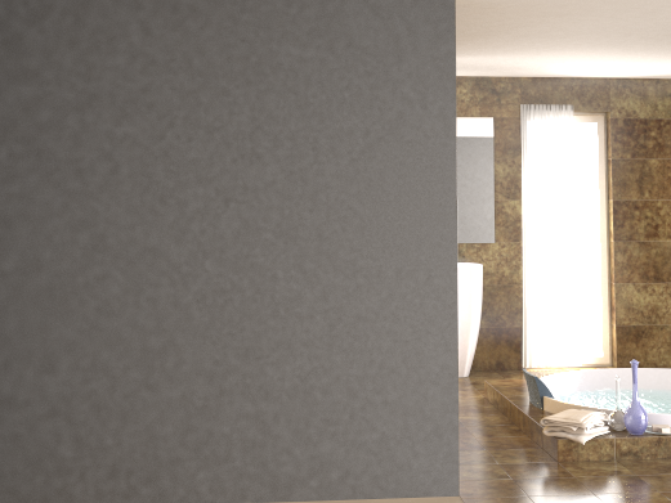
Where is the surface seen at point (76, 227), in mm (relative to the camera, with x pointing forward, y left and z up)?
(5576, 1263, 132)

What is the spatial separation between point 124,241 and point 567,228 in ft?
16.5

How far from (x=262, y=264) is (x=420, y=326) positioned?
0.85 m

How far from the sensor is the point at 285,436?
5704mm

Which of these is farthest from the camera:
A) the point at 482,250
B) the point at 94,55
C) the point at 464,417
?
the point at 482,250

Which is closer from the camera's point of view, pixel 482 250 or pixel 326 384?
pixel 326 384

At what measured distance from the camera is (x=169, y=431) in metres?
5.66

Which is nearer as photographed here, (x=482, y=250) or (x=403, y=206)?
(x=403, y=206)

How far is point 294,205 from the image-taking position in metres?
5.65

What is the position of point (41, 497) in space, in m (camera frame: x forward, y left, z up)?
(5.63, 1.38, -1.13)

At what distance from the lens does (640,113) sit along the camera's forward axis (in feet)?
31.6

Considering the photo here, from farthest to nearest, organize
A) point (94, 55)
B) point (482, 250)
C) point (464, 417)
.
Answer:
point (482, 250), point (464, 417), point (94, 55)

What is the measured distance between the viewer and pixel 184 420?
5.67m

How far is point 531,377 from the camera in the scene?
24.1ft

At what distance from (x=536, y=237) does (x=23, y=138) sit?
521cm

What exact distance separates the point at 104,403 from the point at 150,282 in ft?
1.98

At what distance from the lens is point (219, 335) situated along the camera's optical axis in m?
5.65

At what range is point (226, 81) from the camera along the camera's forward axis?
220 inches

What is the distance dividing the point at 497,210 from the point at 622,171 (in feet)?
3.83

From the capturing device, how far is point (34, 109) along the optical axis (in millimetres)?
5531

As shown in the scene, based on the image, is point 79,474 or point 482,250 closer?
point 79,474

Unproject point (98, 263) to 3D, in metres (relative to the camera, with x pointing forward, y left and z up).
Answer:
(5.59, 1.15, -0.04)

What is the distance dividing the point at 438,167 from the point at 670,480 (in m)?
2.04
